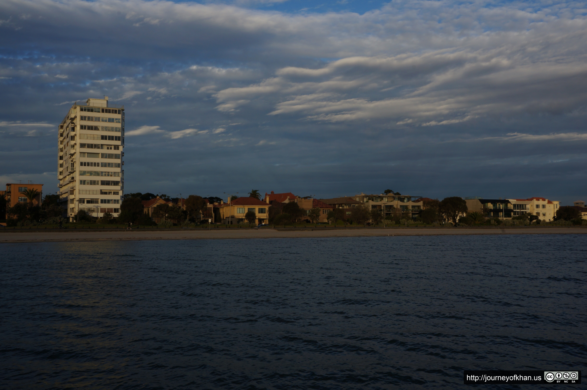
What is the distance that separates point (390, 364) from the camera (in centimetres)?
1266

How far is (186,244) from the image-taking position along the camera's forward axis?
60.2 m

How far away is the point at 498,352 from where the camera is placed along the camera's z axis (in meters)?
13.6

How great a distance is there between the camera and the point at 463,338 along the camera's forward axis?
49.7ft

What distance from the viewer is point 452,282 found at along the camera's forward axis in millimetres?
27469

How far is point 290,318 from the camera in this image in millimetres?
17875

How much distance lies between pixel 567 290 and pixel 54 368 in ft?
85.0

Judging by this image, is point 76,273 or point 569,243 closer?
point 76,273

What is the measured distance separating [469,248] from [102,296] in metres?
47.2

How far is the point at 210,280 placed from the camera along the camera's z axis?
28438mm

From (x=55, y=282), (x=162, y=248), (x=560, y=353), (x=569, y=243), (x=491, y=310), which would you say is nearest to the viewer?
(x=560, y=353)

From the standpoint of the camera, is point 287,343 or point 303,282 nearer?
point 287,343

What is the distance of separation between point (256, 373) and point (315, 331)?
456 centimetres

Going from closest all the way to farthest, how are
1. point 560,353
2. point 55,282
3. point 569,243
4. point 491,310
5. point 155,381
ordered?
1. point 155,381
2. point 560,353
3. point 491,310
4. point 55,282
5. point 569,243

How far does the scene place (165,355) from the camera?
13375 mm

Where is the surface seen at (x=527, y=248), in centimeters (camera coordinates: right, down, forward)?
(3124, 713, 5650)

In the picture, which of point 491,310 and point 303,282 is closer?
point 491,310

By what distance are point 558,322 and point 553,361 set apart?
5.25m

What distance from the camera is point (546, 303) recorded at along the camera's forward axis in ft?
68.5

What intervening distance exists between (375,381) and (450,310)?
30.8 ft

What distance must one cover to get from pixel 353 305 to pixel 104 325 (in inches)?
435

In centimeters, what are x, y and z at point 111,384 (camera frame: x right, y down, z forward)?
(-477, 498, 1112)

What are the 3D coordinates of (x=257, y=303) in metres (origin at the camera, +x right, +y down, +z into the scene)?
(-1.77, 5.35, 20.92)
